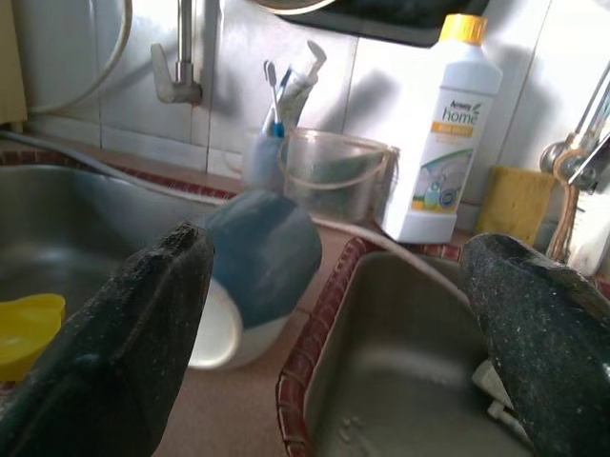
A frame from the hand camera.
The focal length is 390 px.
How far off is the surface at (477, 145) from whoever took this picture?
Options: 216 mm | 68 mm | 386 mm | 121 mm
386 mm
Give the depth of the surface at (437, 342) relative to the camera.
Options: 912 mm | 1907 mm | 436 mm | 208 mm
436 mm
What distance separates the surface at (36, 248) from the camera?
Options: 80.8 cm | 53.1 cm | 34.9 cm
53.1 cm
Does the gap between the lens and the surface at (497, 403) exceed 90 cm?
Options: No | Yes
No
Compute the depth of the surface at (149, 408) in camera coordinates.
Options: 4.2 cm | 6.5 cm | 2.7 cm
6.5 cm
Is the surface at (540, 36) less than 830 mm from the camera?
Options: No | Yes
Yes
